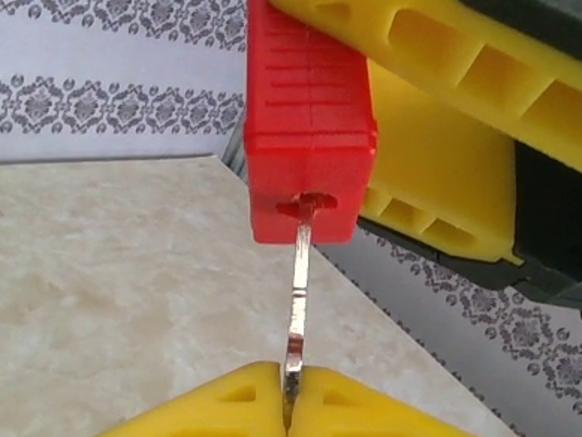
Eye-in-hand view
Query: Please tell me the depth of the spot at pixel [564, 310] as seen from the camera. Reply in plain English.
Result: In camera coordinates, the spot at pixel [564, 310] has a depth of 66.3 cm.
Query: For this image, determine the depth of the spot at pixel [240, 415]. Reply in plain English.
Result: The range from the camera to the spot at pixel [240, 415] is 7.6 cm.
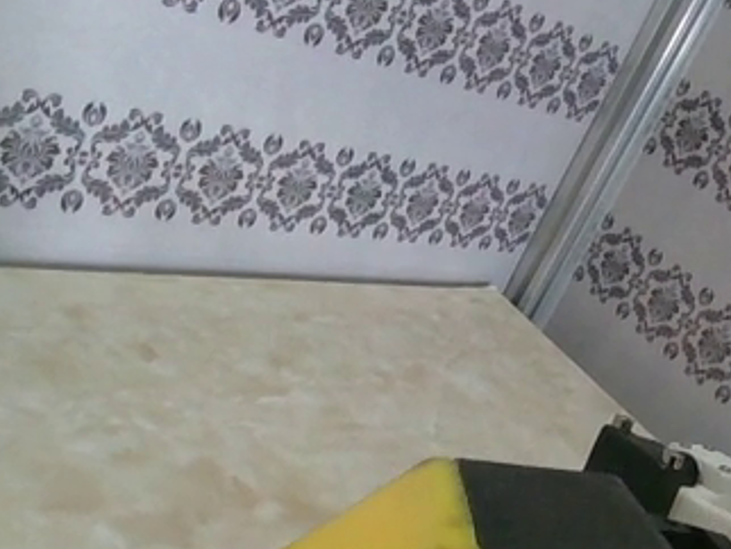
Query: Please tell me the depth of the spot at pixel [570, 39] as seen from the camera. Reply in plain English.
Result: In camera coordinates, the spot at pixel [570, 39] has a depth of 70.0 cm.
Query: For this image, determine the depth of the spot at pixel [380, 348]. Reply in plain English.
Result: The range from the camera to the spot at pixel [380, 348] is 63.1 cm.
